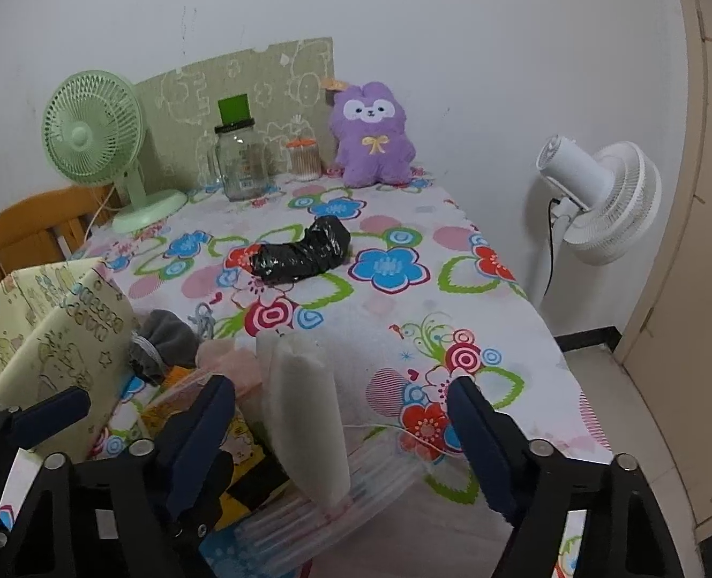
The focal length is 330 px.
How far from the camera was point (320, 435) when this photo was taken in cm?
12.7

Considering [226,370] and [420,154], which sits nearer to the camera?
[226,370]

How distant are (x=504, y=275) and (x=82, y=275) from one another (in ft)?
1.263

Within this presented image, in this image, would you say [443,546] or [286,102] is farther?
[286,102]

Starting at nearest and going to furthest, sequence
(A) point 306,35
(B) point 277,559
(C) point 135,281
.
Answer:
(B) point 277,559, (C) point 135,281, (A) point 306,35

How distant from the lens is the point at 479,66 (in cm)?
52.6

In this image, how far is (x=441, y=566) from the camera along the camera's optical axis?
0.375ft

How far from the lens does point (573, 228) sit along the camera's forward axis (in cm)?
56.5

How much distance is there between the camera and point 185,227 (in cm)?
46.8

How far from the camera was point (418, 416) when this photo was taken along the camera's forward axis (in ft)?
0.626

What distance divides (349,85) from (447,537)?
65.8 cm

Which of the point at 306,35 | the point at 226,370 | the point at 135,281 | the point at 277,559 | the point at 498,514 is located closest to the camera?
the point at 277,559

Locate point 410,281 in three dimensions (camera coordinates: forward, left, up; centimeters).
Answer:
(30.5, -5.0, 0.7)

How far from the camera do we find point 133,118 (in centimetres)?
37.9

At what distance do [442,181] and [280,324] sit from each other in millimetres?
549

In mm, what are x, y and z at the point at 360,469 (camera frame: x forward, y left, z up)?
(165, -3, -101)

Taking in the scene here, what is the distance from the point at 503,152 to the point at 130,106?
0.727 metres

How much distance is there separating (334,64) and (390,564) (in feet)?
2.290

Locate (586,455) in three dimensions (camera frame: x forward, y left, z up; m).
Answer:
(0.147, -0.144, -0.101)

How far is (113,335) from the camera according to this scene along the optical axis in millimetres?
201

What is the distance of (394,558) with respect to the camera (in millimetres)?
121

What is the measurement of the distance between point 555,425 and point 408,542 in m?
0.116

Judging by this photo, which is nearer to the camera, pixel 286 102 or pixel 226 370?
pixel 226 370
